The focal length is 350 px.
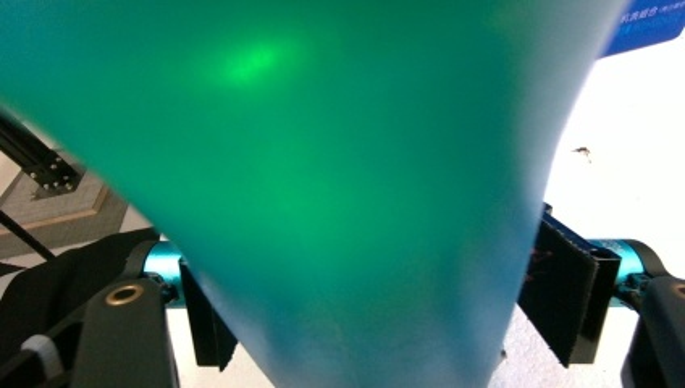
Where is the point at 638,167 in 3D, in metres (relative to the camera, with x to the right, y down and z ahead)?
(0.160, -0.014, 0.188)

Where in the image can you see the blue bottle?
[323,162]

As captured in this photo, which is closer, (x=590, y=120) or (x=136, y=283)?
(x=136, y=283)

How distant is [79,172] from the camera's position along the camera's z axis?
126.2 cm

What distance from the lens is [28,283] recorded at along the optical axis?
27.8 cm

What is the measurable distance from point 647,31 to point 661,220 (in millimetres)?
166

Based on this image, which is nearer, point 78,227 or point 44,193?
point 78,227

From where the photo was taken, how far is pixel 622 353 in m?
0.132

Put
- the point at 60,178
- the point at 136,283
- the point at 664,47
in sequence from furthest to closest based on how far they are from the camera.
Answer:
the point at 60,178, the point at 664,47, the point at 136,283

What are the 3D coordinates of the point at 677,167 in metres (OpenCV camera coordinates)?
(0.177, -0.014, 0.184)

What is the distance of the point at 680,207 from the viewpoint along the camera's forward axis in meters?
0.168

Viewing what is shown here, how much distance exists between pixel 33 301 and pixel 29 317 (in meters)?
0.015

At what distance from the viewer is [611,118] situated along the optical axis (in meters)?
0.216

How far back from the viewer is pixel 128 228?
1.082 meters

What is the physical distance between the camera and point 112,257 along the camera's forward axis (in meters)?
0.292

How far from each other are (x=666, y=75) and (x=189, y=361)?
1.099 feet

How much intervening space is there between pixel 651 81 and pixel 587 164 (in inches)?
3.82

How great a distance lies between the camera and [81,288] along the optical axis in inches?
10.47
